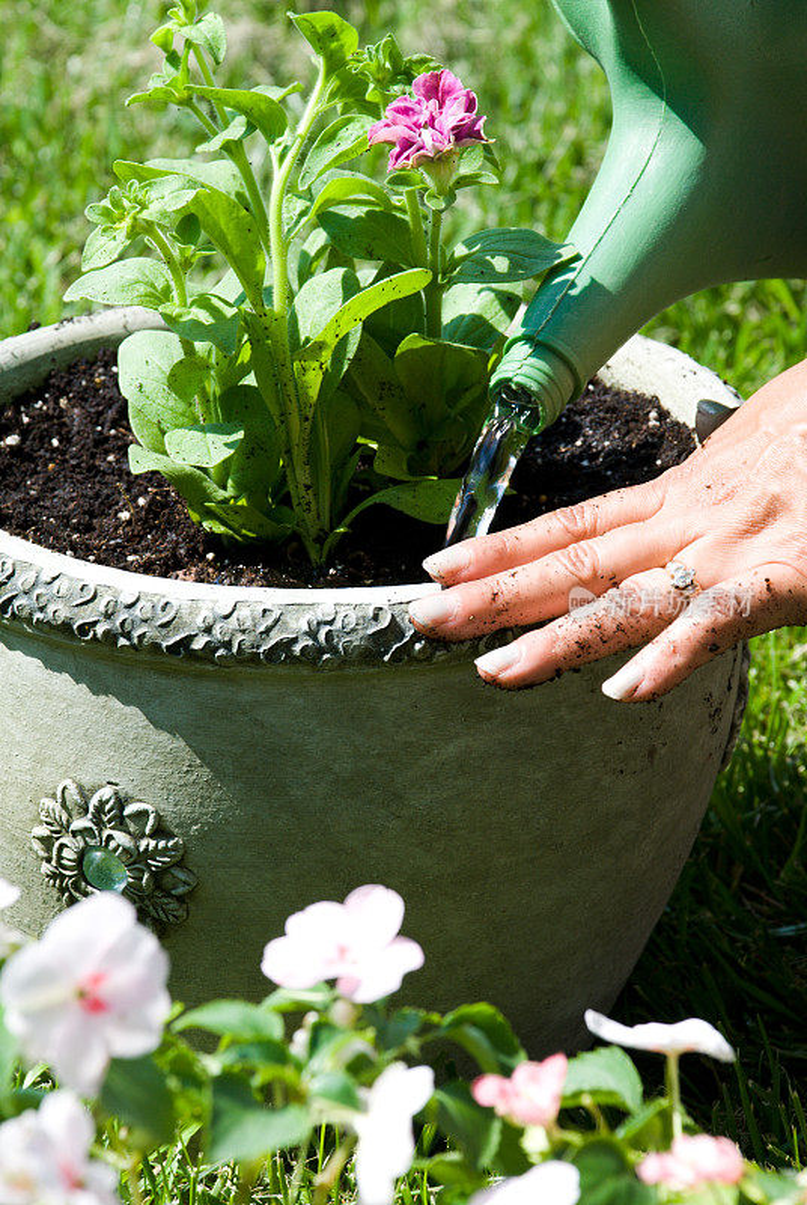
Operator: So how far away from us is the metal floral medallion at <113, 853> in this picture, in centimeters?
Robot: approximately 68.6 cm
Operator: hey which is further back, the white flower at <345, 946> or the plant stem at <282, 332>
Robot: the plant stem
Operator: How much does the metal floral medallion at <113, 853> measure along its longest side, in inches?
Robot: approximately 2.2 in
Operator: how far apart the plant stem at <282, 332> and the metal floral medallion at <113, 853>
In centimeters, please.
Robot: approximately 18.3 cm
